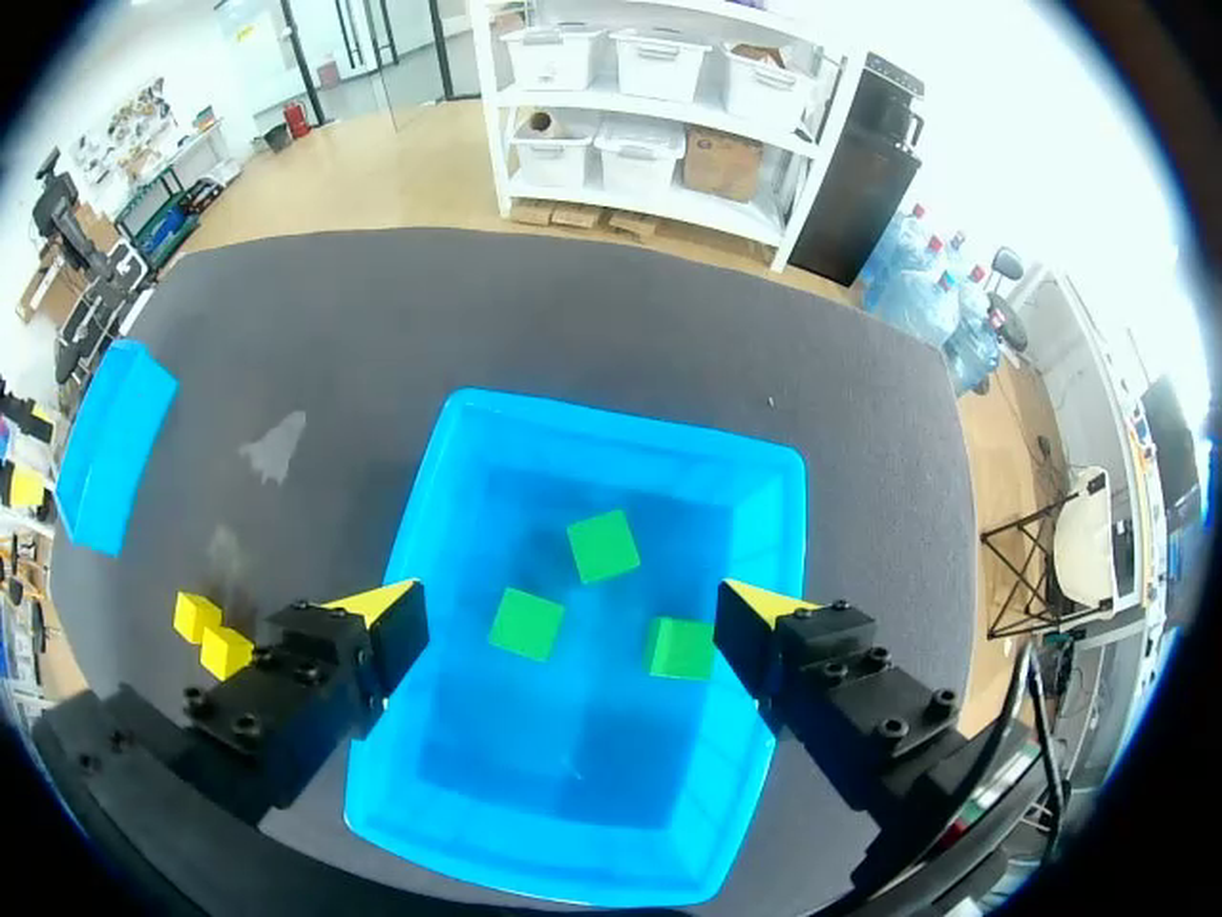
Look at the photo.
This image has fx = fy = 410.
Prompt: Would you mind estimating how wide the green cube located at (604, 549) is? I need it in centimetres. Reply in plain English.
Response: From the image, the width of the green cube located at (604, 549) is estimated at 2.8 cm.

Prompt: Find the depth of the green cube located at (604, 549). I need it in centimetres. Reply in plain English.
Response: Measured from the camera, the green cube located at (604, 549) is 18.6 cm away.

